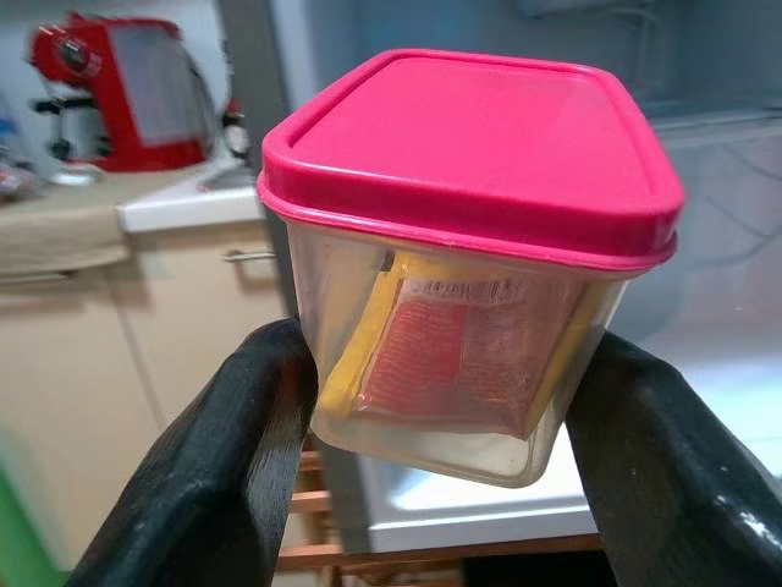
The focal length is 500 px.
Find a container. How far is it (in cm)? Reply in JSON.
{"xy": [473, 202], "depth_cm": 6.3}
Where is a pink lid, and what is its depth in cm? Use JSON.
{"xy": [497, 155], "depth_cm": 7.6}
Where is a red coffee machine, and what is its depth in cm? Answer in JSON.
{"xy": [131, 64], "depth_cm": 92.4}
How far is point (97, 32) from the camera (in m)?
0.888
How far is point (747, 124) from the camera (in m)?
0.397
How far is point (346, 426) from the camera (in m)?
0.105
